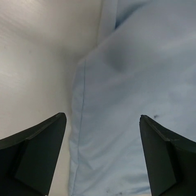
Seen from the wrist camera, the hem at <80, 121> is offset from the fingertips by 3.5 centimeters to the left.
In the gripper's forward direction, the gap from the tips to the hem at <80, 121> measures 4.1 centimeters.
